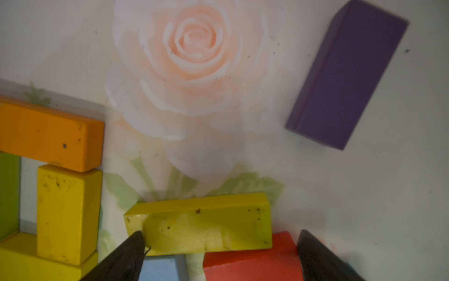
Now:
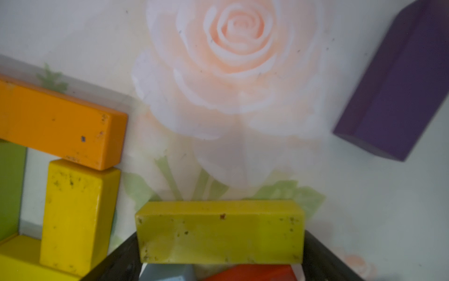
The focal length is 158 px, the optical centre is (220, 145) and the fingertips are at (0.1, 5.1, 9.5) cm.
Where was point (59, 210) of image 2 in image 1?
[49, 208]
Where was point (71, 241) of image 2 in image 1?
[61, 234]
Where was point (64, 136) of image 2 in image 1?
[48, 145]
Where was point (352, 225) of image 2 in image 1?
[312, 209]
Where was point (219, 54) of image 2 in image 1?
[178, 64]
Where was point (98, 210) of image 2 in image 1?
[82, 206]
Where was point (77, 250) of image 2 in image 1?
[67, 242]
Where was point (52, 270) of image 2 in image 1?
[47, 261]
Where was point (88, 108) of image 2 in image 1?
[66, 119]
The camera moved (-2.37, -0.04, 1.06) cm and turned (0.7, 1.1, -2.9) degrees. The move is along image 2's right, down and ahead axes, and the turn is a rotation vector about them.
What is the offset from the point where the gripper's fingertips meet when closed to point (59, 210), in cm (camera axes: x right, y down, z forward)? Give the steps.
In image 1: (49, 208)
Lens distortion: small
With the camera's turn undone = (49, 208) rotated by (-0.7, -1.1, 2.9) degrees = (38, 203)
Parallax in x = 38 - 59 = -21 px
Pixels from centre = 38 - 220 = -182 px
Depth = (focal length * move right - pixels from centre * move ahead) / parallax = (158 * (-2.37) - (-182) * 1.06) / (-21) = (-374.46 - (-192.92)) / (-21) = -181.54 / (-21) = 8.6 cm
Right of the camera ≈ -8.9 cm
Down from the camera ≈ 3.3 cm
Offset = (right, down, depth) - fingertips = (-8.9, 3.3, 8.6) - (0.1, 5.1, 9.5) = (-9.0, -1.8, -0.9) cm
Between the fingers? no
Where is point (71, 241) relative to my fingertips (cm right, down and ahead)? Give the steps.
In image 1: (61, 234)
Lens distortion: small
With the camera's turn undone = (61, 234) rotated by (-0.7, -1.1, 2.9) degrees = (49, 230)
Parallax in x = 49 - 71 = -22 px
Pixels from centre = 49 - 220 = -171 px
Depth = (focal length * move right - pixels from centre * move ahead) / parallax = (158 * (-2.37) - (-171) * 1.06) / (-22) = (-374.46 - (-181.26)) / (-22) = -193.2 / (-22) = 8.8 cm
Right of the camera ≈ -8.4 cm
Down from the camera ≈ 5.0 cm
Offset = (right, down, depth) - fingertips = (-8.4, 5.0, 8.8) - (0.1, 5.1, 9.5) = (-8.5, -0.1, -0.7) cm
Between the fingers? no
